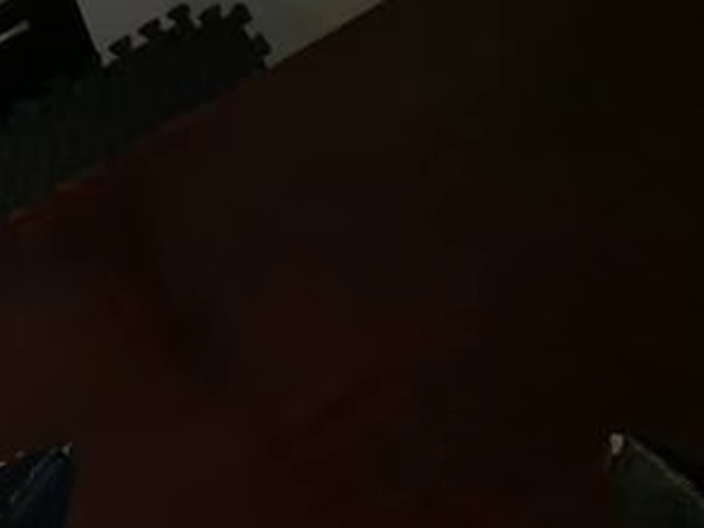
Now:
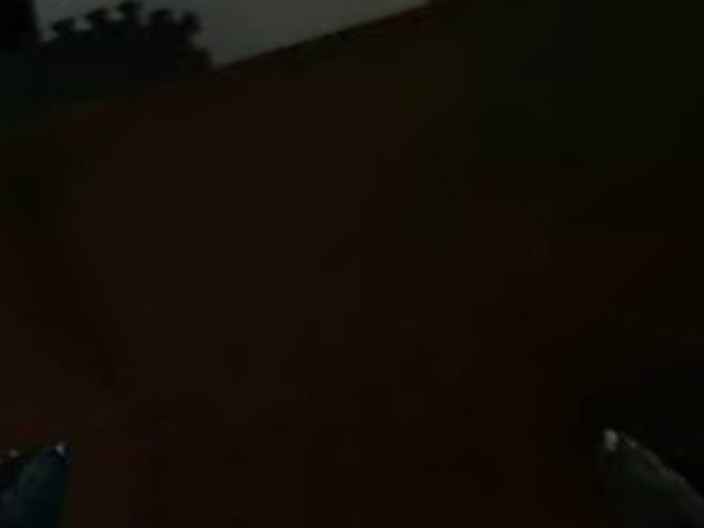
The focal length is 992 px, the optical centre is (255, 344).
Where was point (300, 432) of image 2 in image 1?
[493, 387]
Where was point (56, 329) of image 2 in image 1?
[222, 335]
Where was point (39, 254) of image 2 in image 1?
[184, 267]
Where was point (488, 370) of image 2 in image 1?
[668, 287]
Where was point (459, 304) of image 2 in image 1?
[618, 228]
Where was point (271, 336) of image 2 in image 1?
[436, 299]
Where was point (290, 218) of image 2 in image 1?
[420, 179]
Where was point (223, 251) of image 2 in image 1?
[363, 227]
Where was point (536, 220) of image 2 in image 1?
[673, 127]
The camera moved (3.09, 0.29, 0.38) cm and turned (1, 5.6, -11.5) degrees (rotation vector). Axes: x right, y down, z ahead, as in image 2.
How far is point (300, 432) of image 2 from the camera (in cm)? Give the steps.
Match in image 1: (493, 387)
Lens distortion: small
With the camera's turn undone = (493, 387) rotated by (-1, -5.6, 11.5) degrees = (379, 440)
Shift in x = 379 - 300 = 79 px
Pixels from centre = 379 - 255 = 124 px
Depth = (focal length × move right - pixels from centre × move ahead) / shift = (992 × 3.09 - 124 × 0.38) / 79 = (3065.28 - 47.12) / 79 = 3018.16 / 79 = 38.2 cm
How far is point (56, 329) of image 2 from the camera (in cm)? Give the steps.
Match in image 1: (222, 335)
Lens distortion: small
With the camera's turn undone = (222, 335) rotated by (-1, -5.6, 11.5) degrees = (126, 336)
Shift in x = 126 - 56 = 70 px
Pixels from centre = 126 - 255 = -129 px
Depth = (focal length × move right - pixels from centre × move ahead) / shift = (992 × 3.09 - (-129) × 0.38) / 70 = (3065.28 - (-49.02)) / 70 = 3114.3 / 70 = 44.5 cm
